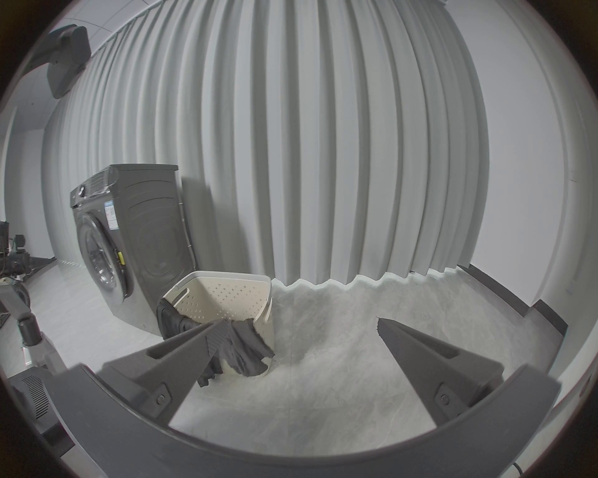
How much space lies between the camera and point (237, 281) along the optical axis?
61.8 cm

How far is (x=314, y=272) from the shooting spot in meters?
1.039

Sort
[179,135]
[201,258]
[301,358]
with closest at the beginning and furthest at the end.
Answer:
[301,358], [179,135], [201,258]

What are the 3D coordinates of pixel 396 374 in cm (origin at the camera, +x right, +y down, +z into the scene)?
(39.0, 54.5, 46.7)

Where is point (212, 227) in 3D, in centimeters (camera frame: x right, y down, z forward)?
(-54.6, -6.9, 95.0)

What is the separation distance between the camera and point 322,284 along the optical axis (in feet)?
3.636

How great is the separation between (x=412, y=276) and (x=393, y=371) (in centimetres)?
84.7

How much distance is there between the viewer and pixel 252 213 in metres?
0.906

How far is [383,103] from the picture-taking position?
2.291ft

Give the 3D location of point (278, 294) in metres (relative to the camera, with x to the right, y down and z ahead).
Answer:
(-0.133, 0.362, 1.021)

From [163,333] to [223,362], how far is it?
224 millimetres

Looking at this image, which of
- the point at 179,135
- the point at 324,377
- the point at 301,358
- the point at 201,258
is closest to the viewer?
the point at 324,377

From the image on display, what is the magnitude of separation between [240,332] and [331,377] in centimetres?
42.6

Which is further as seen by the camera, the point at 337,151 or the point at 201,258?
the point at 201,258

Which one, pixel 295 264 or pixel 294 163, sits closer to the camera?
pixel 294 163

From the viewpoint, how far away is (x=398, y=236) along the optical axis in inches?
39.83

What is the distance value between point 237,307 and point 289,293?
1.405ft

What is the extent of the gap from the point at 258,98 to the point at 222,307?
110.0cm

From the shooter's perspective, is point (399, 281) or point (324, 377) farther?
point (399, 281)

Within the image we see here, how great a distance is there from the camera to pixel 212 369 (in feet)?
1.423

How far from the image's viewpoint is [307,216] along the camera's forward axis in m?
0.953

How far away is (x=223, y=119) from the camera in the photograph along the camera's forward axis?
0.751 meters

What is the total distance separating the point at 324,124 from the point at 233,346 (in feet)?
3.357
